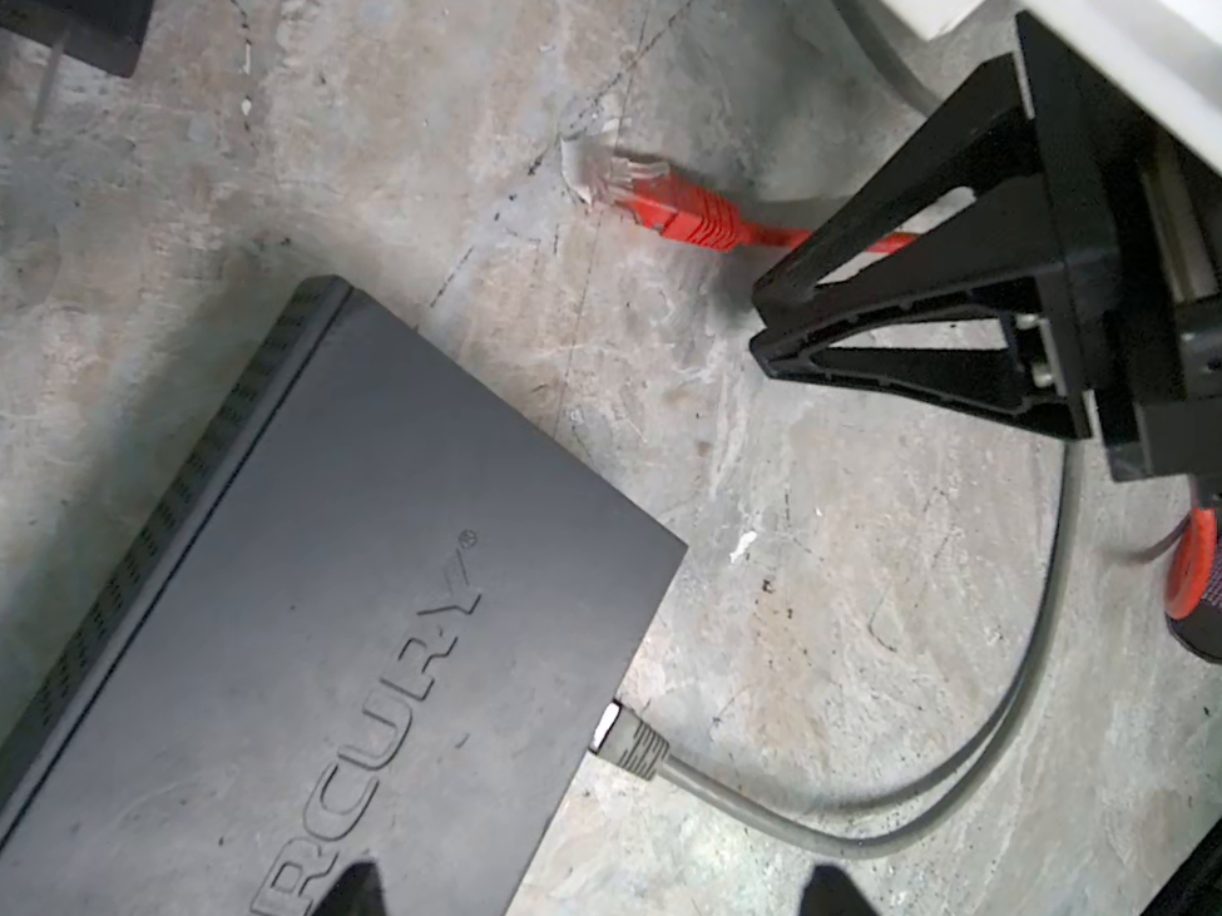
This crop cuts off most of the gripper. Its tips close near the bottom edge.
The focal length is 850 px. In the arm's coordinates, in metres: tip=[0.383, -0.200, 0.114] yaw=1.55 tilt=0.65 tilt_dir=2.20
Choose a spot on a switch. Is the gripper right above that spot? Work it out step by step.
Switch: pixel (240, 728)
Going straight down, the gripper lands at: (361, 667)
Error right in the image ≈ -0.022 m
Error up in the image ≈ -0.005 m
Image right, in the arm's axes = (cos(yaw), sin(yaw)) = (cos(1.55), sin(1.55)) = (0.021, 1.000)
Image up, in the arm's axes = (-sin(yaw), cos(yaw)) = (-1.000, 0.021)
Move = error right · image right + error up · image up = -0.022 · (0.021, 1.000) + (-0.005) · (-1.000, 0.021) = (0.005, -0.022) m
Target = tip + move = (0.383, -0.200) + (0.005, -0.022) = (0.388, -0.222) m
Length of the move = √(0.005² + (-0.022)²) = 0.023 m
Lined up (within 0.02 m)? 0.023 ≥ 0.02, so no
